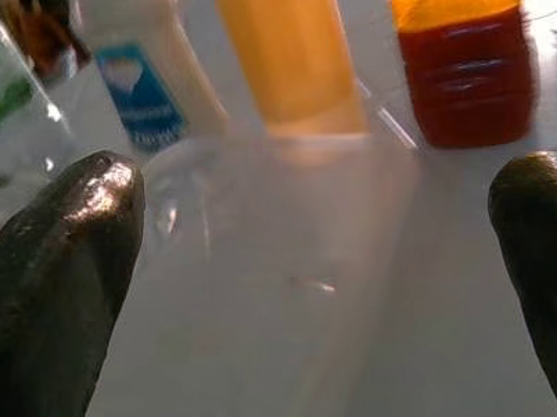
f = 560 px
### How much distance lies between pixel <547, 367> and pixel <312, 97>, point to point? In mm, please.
As the crow flies, pixel <547, 367> to pixel <312, 97> is 198 mm.

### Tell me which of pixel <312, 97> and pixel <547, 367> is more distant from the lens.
Of pixel <312, 97> and pixel <547, 367>, the one farther from the camera is pixel <312, 97>.

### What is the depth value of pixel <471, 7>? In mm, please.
The scene depth at pixel <471, 7> is 217 mm.

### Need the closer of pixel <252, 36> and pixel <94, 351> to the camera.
Between pixel <94, 351> and pixel <252, 36>, the nearer to the camera turns out to be pixel <94, 351>.

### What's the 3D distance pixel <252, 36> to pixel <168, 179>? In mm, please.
Pixel <168, 179> lies at a distance from pixel <252, 36> of about 93 mm.

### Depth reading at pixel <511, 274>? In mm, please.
The range from the camera to pixel <511, 274> is 96 mm.

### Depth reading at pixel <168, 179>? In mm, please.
The estimated depth of pixel <168, 179> from the camera is 304 mm.

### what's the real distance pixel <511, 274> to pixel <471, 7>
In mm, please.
The segment joining pixel <511, 274> and pixel <471, 7> has a length of 155 mm.

